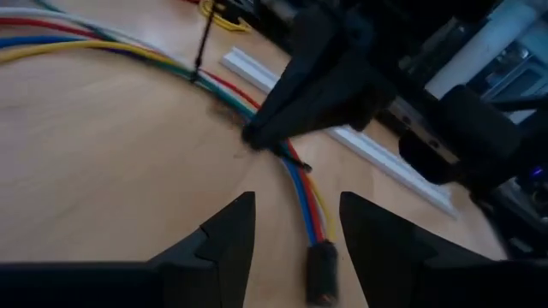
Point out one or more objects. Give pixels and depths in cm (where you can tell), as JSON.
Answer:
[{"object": "cables", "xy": [305, 190]}, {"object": "small dark connector", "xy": [321, 273], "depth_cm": 17.5}]

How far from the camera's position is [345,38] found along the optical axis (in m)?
0.159

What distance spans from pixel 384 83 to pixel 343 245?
0.440 ft

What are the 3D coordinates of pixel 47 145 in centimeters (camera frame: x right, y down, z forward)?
(-12.5, -0.6, 15.0)

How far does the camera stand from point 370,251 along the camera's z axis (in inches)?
3.19

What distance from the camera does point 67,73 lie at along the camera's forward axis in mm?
193

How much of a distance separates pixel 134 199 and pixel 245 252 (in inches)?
3.92

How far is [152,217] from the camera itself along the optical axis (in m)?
0.154

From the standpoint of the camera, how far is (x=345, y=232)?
0.327 feet

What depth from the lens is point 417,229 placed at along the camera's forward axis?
0.073 m

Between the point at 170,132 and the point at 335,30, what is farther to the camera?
the point at 170,132

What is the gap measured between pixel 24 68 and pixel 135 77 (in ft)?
0.234

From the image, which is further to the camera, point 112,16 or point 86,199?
point 112,16

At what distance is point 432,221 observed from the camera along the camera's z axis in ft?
1.140

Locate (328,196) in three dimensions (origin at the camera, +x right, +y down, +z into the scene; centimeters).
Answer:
(4.9, 3.7, 26.1)

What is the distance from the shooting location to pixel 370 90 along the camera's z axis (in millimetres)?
154

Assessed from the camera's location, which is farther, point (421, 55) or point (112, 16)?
point (112, 16)

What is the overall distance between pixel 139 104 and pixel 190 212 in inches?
3.91
